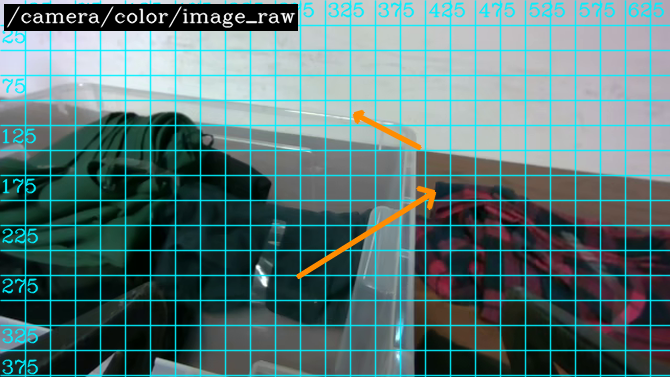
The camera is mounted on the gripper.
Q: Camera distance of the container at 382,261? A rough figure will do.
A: approximately 0.21 meters
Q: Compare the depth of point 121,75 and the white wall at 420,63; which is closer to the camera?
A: the white wall at 420,63
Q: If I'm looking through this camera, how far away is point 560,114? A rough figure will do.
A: approximately 0.53 meters
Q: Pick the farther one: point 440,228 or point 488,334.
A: point 440,228
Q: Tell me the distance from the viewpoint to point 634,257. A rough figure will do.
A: approximately 0.33 meters
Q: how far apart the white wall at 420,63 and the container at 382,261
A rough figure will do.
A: approximately 0.42 meters
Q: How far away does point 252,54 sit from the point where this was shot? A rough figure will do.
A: approximately 0.57 meters
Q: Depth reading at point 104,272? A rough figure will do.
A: approximately 0.24 meters
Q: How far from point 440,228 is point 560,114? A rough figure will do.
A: approximately 0.34 meters
